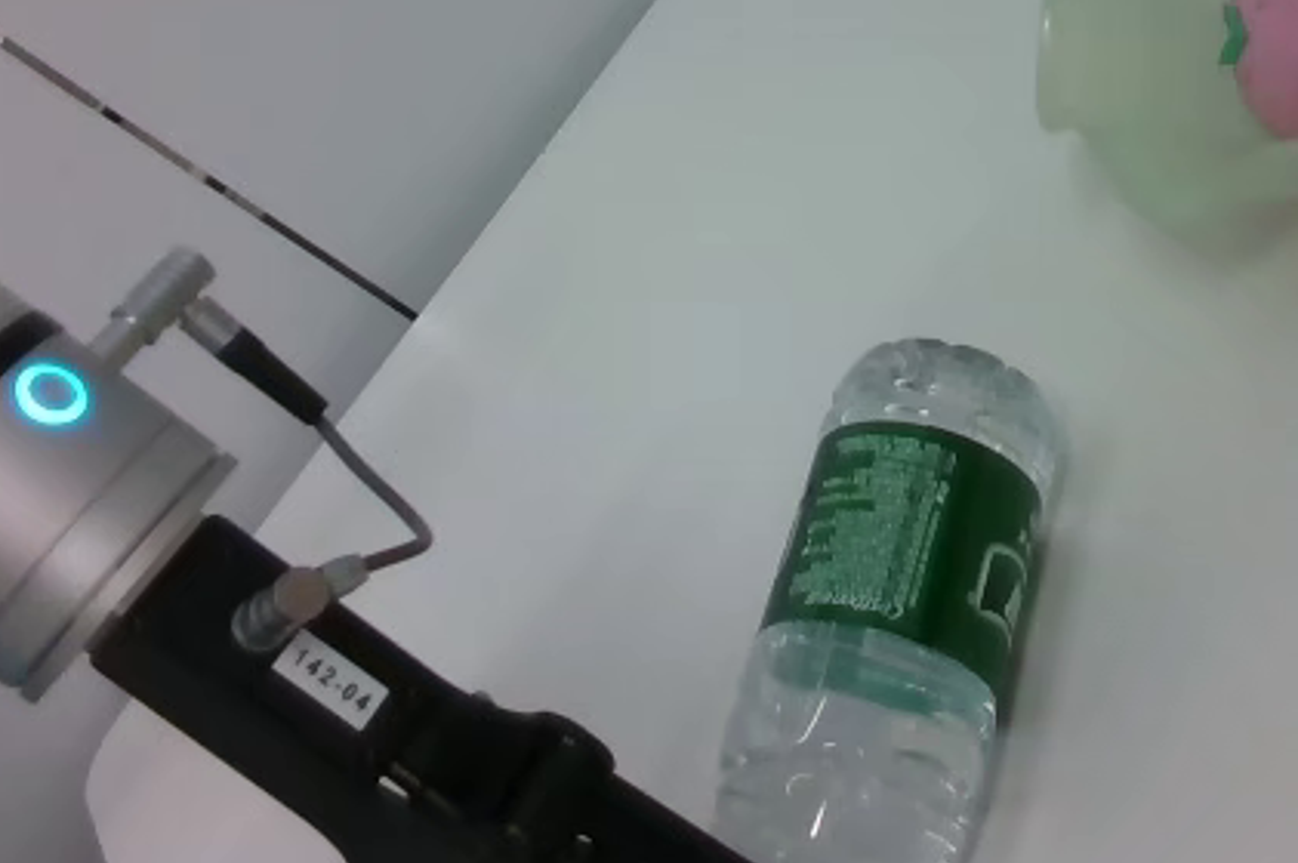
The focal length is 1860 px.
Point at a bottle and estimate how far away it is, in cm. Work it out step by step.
Pixel: (874, 691)
Edge pixels: (770, 596), (1017, 653)
Apparent span = sqrt((1017 - 770)^2 + (653 - 596)^2) = 253 px
Physical span ≈ 5.9 cm
Distance from the camera = focal length * physical span / apparent span = 1860 * 5.9 / 253 = 43.4 cm
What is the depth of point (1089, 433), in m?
0.491
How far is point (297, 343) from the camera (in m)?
0.877
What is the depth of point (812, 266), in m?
0.648
